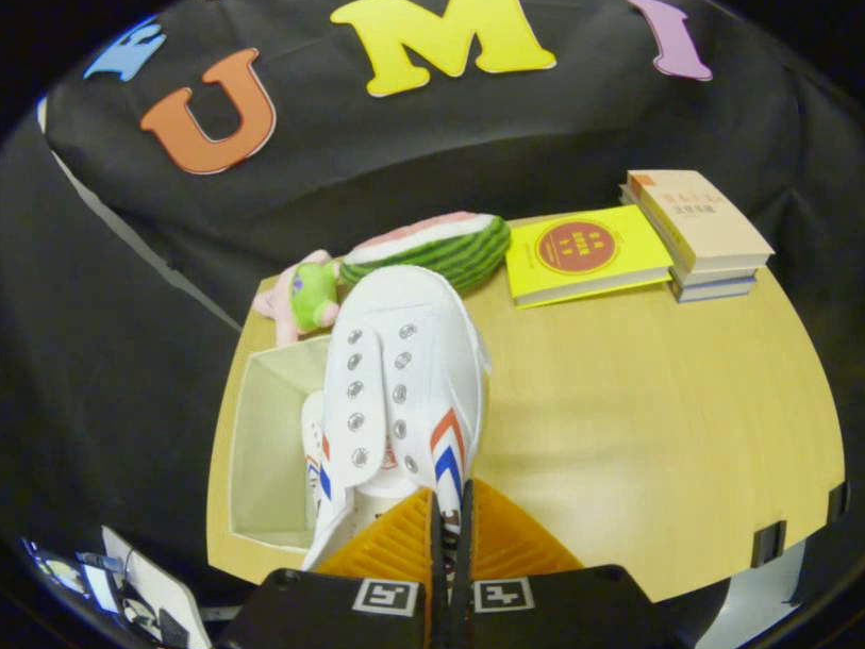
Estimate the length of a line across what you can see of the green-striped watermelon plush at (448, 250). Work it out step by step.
True span ≈ 24.2 cm
Endpoints: (358, 244), (504, 255)
Apparent span = sqrt((504 - 358)^2 + (255 - 244)^2) = 146 px
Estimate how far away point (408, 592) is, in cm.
6.1
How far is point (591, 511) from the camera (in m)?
0.35
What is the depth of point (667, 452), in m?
0.36
